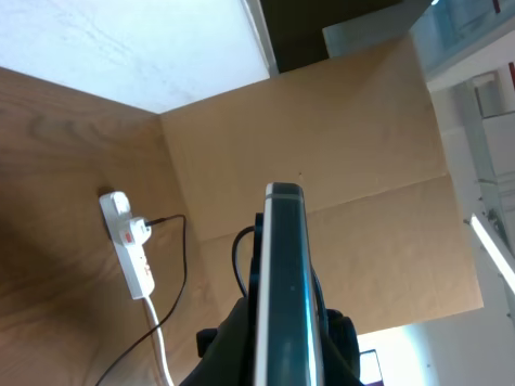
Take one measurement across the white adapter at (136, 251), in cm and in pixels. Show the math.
True size ≈ 20.6 cm
Endpoints: (116, 192), (151, 292)
Size in pixels = √((151 - 116)² + (292 - 192)²) = 106 px
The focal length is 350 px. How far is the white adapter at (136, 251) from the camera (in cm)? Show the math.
Distance = focal length × true size / size in pixels = 350 × 20.6 / 106 = 68.0 cm
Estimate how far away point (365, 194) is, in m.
1.012
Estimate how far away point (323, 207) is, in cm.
103.0
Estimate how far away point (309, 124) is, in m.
1.010
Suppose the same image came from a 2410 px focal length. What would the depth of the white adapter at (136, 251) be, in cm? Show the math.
Distance = focal length × true size / size in pixels = 2410 × 20.6 / 106 = 468.4 cm
